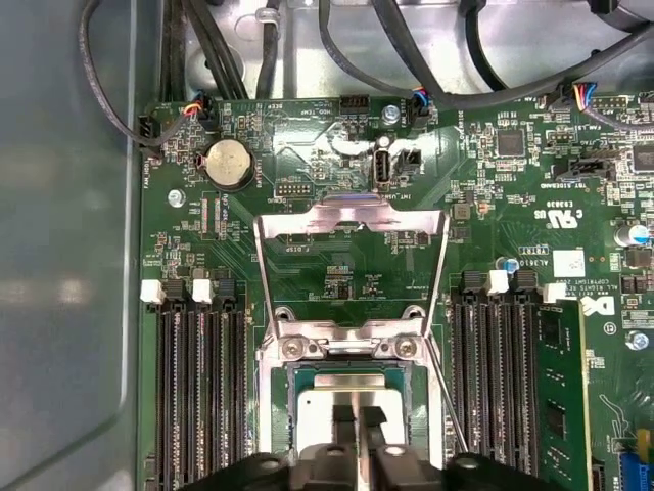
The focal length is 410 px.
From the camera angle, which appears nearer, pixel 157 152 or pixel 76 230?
pixel 76 230

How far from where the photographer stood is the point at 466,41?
0.613ft

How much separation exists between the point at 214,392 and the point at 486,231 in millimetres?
134

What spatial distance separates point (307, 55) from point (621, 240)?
164mm

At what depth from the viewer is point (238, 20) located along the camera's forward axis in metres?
0.20

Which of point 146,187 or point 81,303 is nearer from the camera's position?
point 81,303

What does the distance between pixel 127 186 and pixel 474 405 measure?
172mm

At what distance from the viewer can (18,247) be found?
112 mm

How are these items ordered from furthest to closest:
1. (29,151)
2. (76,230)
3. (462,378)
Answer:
1. (462,378)
2. (76,230)
3. (29,151)

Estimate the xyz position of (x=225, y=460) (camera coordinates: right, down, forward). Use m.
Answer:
(-0.042, 0.087, 0.167)

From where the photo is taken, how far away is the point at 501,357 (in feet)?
0.54

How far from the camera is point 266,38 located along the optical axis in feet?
0.65

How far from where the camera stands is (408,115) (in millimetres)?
177

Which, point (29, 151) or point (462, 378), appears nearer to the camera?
point (29, 151)

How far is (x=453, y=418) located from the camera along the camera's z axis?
166mm

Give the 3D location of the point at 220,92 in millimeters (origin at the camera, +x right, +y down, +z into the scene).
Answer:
(-51, -76, 192)

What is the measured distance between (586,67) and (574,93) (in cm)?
1.6

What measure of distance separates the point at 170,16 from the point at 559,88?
0.18 m

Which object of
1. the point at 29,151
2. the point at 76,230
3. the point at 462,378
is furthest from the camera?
the point at 462,378

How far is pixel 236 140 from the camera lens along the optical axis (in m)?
0.17

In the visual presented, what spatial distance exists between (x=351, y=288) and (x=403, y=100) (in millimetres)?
86

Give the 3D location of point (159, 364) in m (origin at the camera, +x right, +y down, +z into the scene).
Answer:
(-0.070, 0.048, 0.169)

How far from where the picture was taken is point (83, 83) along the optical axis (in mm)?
142
